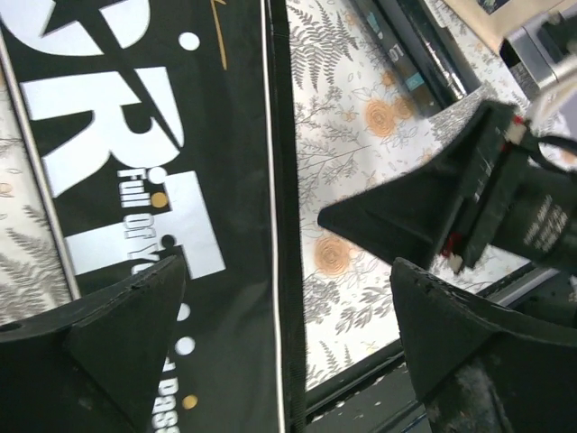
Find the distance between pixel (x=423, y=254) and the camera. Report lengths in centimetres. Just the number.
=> 20.7
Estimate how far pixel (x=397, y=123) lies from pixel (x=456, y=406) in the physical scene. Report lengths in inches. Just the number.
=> 14.6
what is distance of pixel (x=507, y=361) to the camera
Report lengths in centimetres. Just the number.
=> 6.8
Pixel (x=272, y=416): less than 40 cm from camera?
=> yes
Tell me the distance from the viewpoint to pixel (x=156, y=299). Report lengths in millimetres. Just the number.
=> 118
